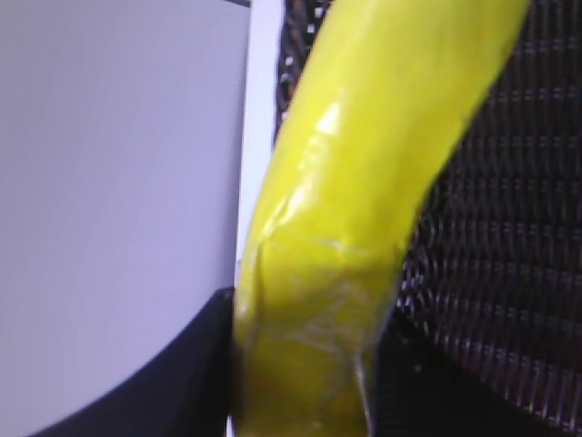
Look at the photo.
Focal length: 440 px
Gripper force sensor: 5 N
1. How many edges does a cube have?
A cube has twelve edges.
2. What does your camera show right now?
A long yellow object is close to the camera, with a dark woven or mesh-like surface on the right and a plain pale surface on the left.
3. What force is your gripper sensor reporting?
It is reporting 5 N.
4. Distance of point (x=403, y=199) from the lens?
3.5 inches
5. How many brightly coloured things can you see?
I can see one.
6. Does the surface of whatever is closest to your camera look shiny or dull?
It looks shiny, with bright reflections on it.
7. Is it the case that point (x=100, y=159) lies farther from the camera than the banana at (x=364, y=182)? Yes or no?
Yes
